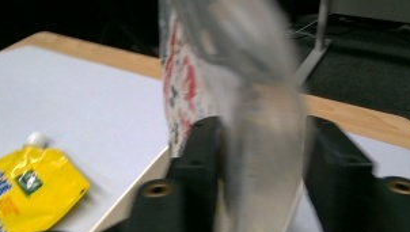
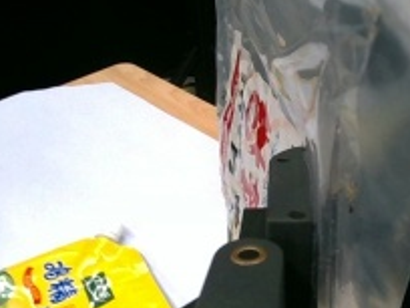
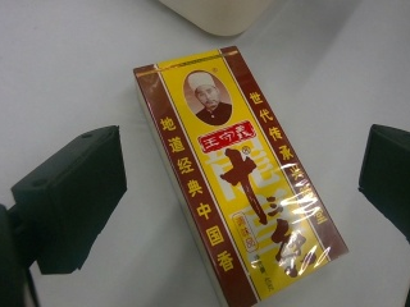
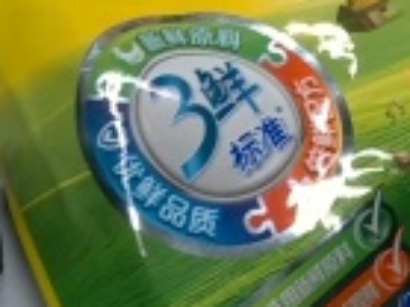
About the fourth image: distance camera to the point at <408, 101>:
106mm
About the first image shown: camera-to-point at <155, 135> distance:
392mm
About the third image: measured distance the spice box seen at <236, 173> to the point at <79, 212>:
70mm
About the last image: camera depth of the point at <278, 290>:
88mm
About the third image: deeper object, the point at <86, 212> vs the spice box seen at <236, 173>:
the spice box seen at <236, 173>
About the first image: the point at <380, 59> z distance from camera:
1562mm
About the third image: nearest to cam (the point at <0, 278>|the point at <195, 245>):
the point at <0, 278>
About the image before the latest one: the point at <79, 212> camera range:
73mm
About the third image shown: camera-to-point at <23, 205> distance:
65mm
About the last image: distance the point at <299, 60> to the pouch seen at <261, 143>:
18mm
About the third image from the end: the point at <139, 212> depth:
485mm
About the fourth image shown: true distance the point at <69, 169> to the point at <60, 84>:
13mm
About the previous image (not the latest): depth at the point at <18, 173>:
136mm
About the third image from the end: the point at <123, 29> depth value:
1561mm
